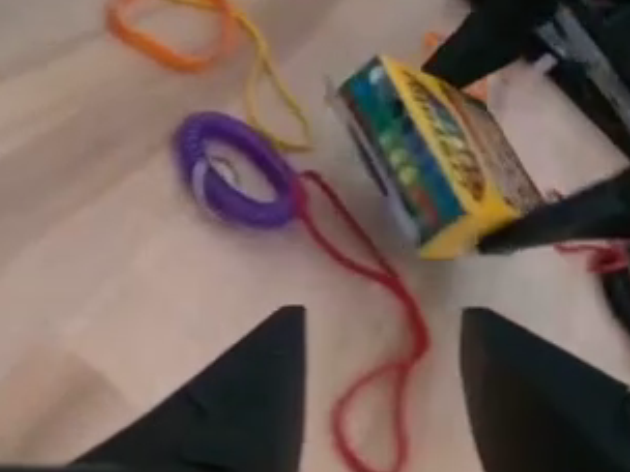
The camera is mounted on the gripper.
Q1. Which way should a virtual pan shift the view, right or left, so that the yellow-and-green crayon box at [425, 129] drifts toward the centre?
A1. Right

Q2. For the quickest grab of the purple coil at [208, 127], should the gripper parked at the right or left edge of the picture be used?
A2. Left

Q3. To get rid of the yellow-and-green crayon box at [425, 129] with a single half-width crop, which side should I cut away, left or right?
A3. Right

Q4. Would you need to subtract from the purple coil at [208, 127]'s x-coordinate to reach the centre's x?
A4. No

